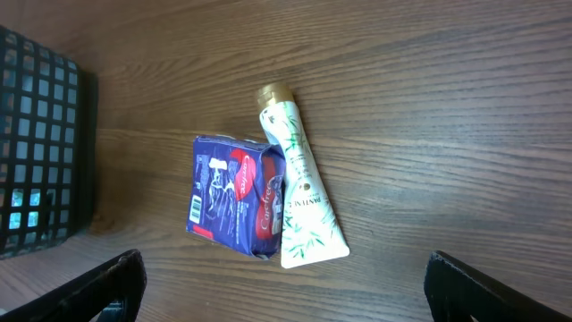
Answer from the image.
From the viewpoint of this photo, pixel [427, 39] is 31 centimeters away.
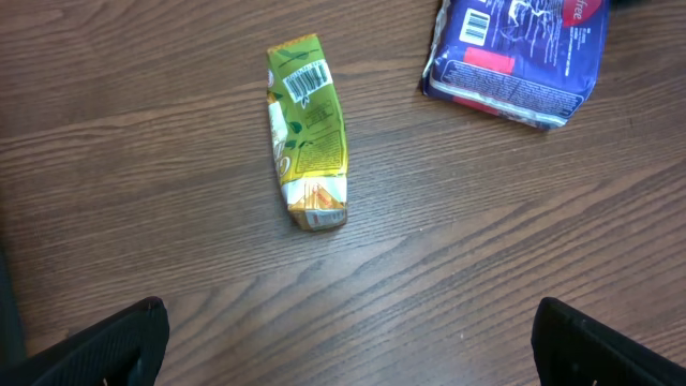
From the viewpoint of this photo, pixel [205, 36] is 32 centimeters away.
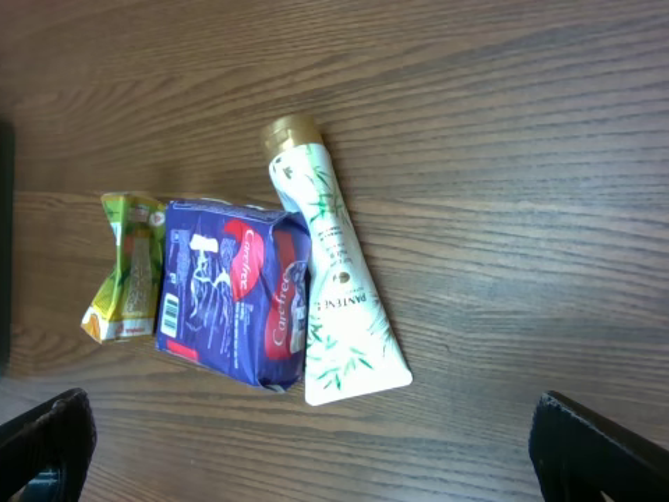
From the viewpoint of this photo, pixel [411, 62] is 35 centimeters away.
